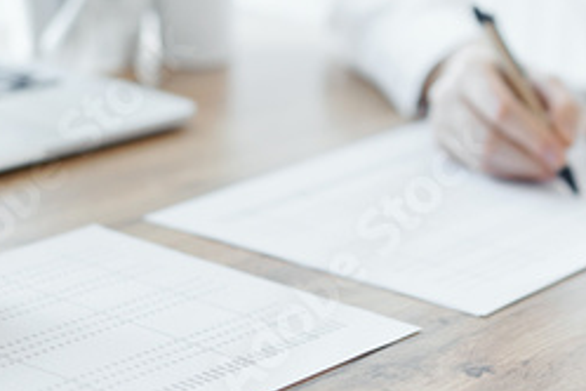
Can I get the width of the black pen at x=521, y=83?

0.01 meters

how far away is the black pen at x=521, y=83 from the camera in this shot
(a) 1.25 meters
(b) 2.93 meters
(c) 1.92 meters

(a) 1.25 meters

